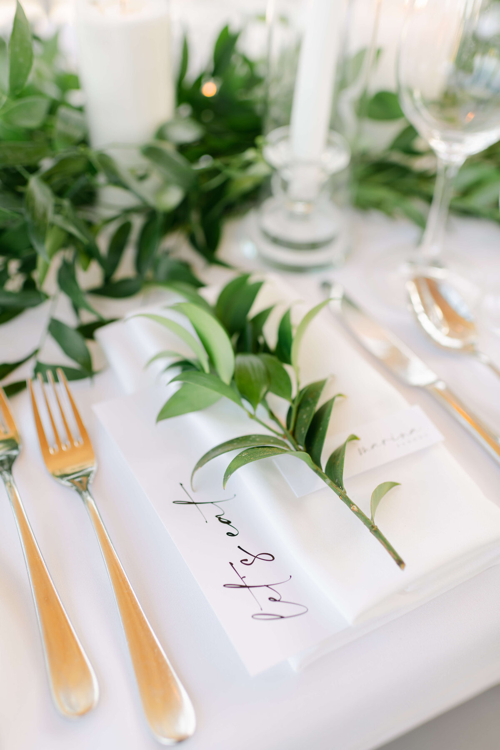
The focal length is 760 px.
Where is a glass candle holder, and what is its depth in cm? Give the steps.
Location: (304, 206)
Edge pixels: (288, 127), (300, 268)
Size in the image = √((300 - 288)² + (268 - 127)²) = 142 px
Actual size ≈ 9.9 cm
Depth = focal length · actual size / size in the image = 760 · 9.9 / 142 = 53.0 cm
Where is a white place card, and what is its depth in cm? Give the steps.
Location: (222, 535)
Edge pixels: (123, 397), (303, 649)
Size in the image = √((303 - 123)² + (649 - 397)²) = 310 px
Actual size ≈ 13.5 cm
Depth = focal length · actual size / size in the image = 760 · 13.5 / 310 = 33.1 cm
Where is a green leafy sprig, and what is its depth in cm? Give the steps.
Location: (253, 384)
Edge pixels: (185, 303), (403, 566)
Size in the image = √((403 - 185)² + (566 - 303)²) = 342 px
Actual size ≈ 16.7 cm
Depth = focal length · actual size / size in the image = 760 · 16.7 / 342 = 37.1 cm
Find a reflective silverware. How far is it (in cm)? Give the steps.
Location: (133, 621)
Edge pixels: (41, 378), (178, 741)
Size in the image = √((178 - 41)² + (741 - 378)²) = 388 px
Actual size ≈ 15.7 cm
Depth = focal length · actual size / size in the image = 760 · 15.7 / 388 = 30.8 cm
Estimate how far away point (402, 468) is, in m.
0.36
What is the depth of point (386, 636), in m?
0.31
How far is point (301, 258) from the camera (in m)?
0.53
